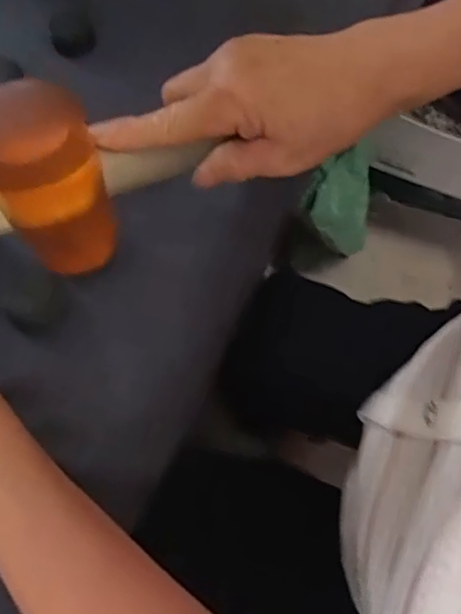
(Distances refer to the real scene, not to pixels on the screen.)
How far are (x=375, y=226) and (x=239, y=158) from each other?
0.700m

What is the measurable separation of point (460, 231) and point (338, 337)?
1.848 feet

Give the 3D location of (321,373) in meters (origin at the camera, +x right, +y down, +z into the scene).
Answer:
(0.073, 0.051, 0.491)

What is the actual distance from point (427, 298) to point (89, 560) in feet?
2.505

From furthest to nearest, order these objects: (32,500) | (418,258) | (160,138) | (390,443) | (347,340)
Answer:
(418,258) > (347,340) > (390,443) > (160,138) > (32,500)

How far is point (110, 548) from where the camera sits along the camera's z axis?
281mm

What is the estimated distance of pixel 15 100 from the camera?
0.274 metres

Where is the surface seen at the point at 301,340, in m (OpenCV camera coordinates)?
(0.057, 0.025, 0.490)

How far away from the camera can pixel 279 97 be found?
27.0 centimetres

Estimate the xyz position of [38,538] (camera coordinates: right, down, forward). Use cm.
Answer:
(-7.8, 9.3, 26.1)

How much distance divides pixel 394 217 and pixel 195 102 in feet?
2.456

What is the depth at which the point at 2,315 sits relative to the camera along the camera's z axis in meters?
0.349

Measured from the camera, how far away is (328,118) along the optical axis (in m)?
0.276

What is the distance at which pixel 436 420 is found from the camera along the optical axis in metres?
0.307

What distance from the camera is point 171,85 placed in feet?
1.019

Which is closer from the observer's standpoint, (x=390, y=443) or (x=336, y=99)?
(x=336, y=99)

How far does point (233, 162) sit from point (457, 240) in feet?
2.422

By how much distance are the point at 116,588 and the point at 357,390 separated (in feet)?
0.880

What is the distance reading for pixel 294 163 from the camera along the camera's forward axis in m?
0.297

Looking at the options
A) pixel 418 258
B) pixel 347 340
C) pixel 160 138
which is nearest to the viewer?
pixel 160 138

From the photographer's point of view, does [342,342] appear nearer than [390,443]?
No

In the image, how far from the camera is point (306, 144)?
0.284 m

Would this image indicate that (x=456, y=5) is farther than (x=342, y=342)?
No
